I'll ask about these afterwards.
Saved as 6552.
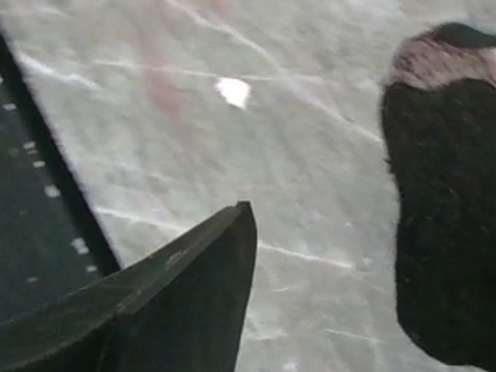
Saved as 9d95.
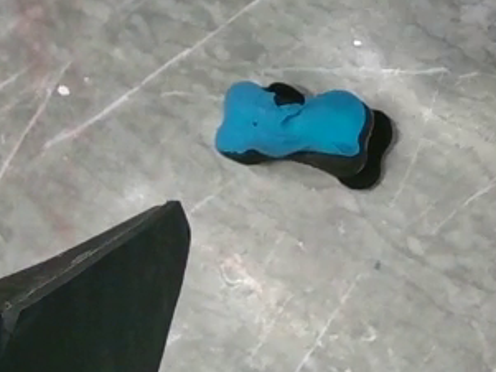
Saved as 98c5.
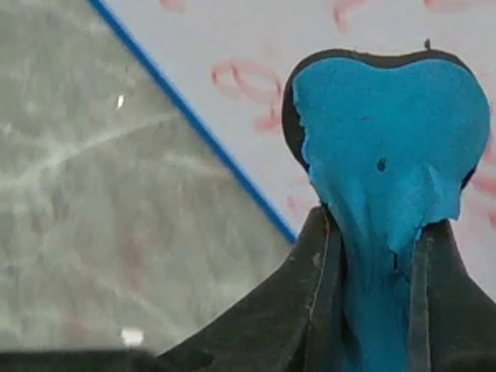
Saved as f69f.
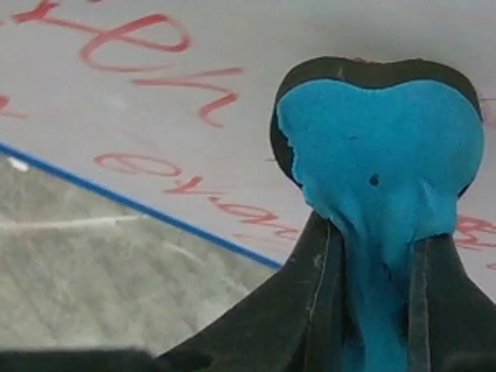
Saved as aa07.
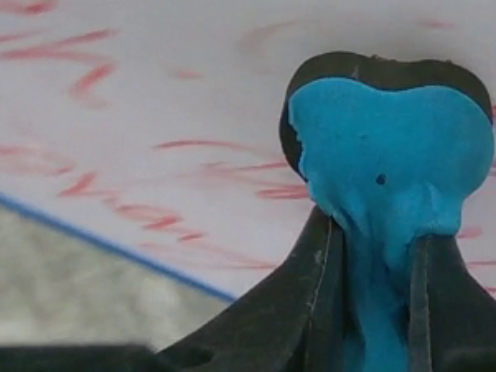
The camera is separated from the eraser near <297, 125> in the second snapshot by 32.6cm.
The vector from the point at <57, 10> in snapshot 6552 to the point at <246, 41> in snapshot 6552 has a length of 6.4cm.
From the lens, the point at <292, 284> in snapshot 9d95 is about 34.3cm away.
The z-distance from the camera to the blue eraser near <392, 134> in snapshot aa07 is 12.3cm.
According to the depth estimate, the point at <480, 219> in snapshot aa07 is 17.3cm from the camera.
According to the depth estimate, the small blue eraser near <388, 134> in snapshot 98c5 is 12.4cm from the camera.
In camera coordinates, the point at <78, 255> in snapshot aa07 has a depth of 30.0cm.
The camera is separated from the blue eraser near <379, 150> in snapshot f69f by 12.0cm.
